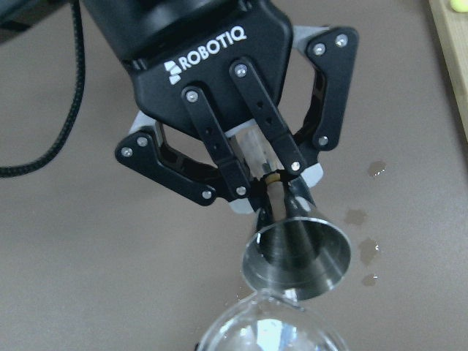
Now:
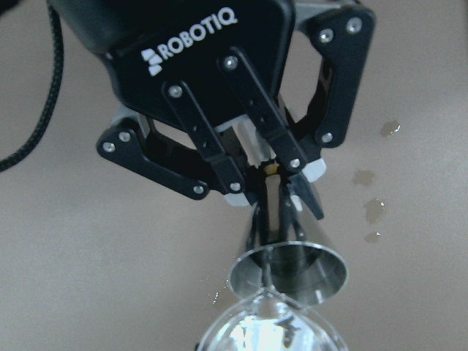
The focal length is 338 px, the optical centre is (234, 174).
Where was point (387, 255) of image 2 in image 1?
[386, 299]
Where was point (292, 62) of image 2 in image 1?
[281, 108]
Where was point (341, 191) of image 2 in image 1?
hidden
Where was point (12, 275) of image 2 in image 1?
out of view
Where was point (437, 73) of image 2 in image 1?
[415, 117]
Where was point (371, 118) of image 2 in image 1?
[358, 159]
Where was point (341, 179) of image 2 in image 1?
[334, 219]
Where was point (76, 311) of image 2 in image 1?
out of view
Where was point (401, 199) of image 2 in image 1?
[394, 239]
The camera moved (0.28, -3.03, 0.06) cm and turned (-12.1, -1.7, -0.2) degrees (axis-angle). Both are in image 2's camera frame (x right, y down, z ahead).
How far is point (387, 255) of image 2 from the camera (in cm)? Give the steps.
Same point in image 1: (386, 299)
Lens distortion: small
With the camera's turn undone = (386, 299) rotated by (12.1, 1.7, 0.2) degrees = (389, 224)
Parallax in y = 224 − 255 = -31 px
Pixels from centre = 224 − 174 = 50 px
Depth = (focal length × move down − pixels from centre × move ahead) ÷ parallax = (338 × (-3.03) − 50 × 0.06) ÷ (-31) = (-1024.14 − 3) ÷ (-31) = -1027.14 ÷ (-31) = 33.1 cm
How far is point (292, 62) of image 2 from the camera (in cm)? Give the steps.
Same point in image 1: (281, 108)
Lens distortion: small
With the camera's turn undone = (281, 108) rotated by (12.1, 1.7, 0.2) degrees = (295, 29)
Parallax in y = 29 − 62 = -33 px
Pixels from centre = 29 − 174 = -145 px
Depth = (focal length × move down − pixels from centre × move ahead) ÷ parallax = (338 × (-3.03) − (-145) × 0.06) ÷ (-33) = (-1024.14 − (-8.7)) ÷ (-33) = -1015.44 ÷ (-33) = 30.8 cm
